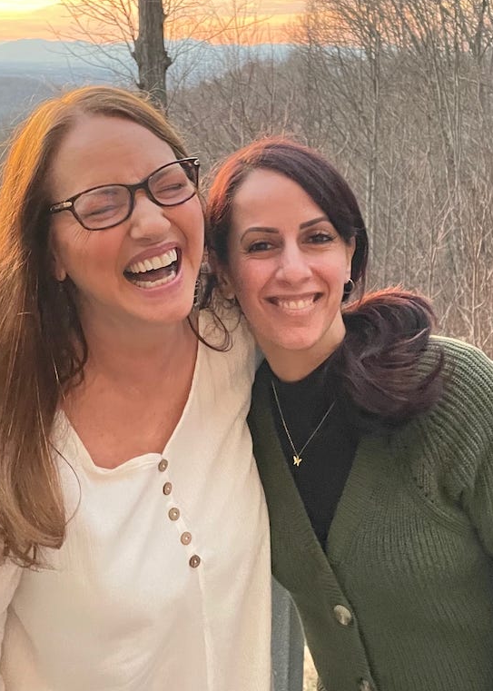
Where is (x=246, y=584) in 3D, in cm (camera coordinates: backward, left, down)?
(-128, 0, 30)

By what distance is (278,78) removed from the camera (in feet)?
38.8

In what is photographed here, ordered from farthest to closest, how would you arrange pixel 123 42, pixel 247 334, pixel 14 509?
pixel 123 42
pixel 247 334
pixel 14 509

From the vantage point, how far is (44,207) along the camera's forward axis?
122cm

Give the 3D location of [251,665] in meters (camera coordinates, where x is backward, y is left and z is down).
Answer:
(-1.32, -0.01, 0.41)

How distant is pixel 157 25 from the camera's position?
316 inches

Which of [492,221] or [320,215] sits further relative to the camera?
[492,221]

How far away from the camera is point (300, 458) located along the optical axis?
1275 mm

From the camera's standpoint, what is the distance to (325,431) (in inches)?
49.7

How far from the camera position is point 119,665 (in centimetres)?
123

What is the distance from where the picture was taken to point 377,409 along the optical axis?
116 cm

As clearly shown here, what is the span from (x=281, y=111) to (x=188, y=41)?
306 centimetres

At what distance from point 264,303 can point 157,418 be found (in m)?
0.21

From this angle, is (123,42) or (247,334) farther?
(123,42)

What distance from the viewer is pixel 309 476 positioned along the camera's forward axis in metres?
1.27

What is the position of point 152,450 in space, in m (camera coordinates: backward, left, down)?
(-1.27, 0.12, 0.13)

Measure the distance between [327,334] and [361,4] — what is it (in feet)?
53.5

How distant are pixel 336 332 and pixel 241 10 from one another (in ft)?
27.9

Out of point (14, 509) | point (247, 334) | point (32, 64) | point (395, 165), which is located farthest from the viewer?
point (395, 165)

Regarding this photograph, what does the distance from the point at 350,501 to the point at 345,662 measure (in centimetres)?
22

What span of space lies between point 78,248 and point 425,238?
8.25 meters

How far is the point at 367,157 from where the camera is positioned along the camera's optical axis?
1498 centimetres

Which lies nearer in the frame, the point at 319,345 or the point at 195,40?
the point at 319,345
